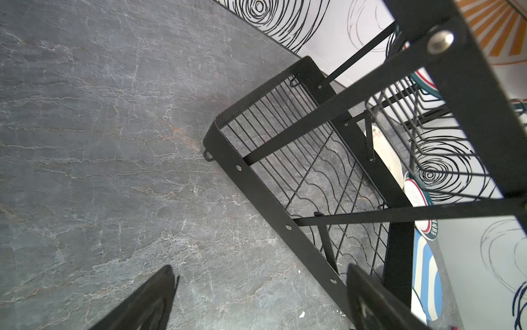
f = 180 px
The dish rack at (317, 200) is at a depth of 13.1 in.
The TCP must translate sideways to align with the dish rack at (317, 200), by 4.1 in right.
